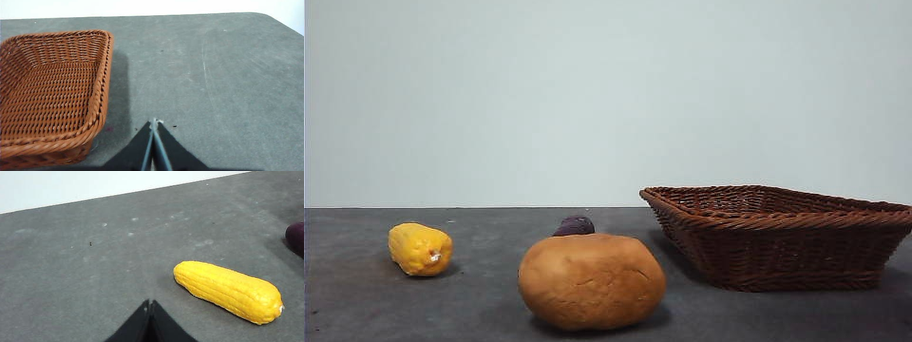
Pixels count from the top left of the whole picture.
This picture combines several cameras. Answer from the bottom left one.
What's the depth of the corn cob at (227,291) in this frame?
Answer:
~28.7 cm
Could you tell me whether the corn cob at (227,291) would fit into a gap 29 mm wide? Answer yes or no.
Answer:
no
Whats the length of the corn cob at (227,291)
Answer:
~13.5 cm
